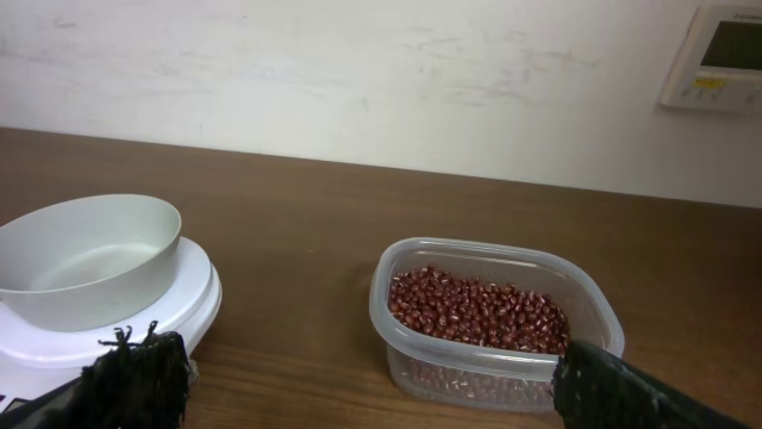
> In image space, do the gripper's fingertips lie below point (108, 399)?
no
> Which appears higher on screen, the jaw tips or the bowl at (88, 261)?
the bowl at (88, 261)
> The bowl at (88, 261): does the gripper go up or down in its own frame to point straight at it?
down
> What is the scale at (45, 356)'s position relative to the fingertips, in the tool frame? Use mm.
207 millimeters left / 109 millimeters down / 106 millimeters forward
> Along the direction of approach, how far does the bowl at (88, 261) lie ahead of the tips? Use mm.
191 millimeters
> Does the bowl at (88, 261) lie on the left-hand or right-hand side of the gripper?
left
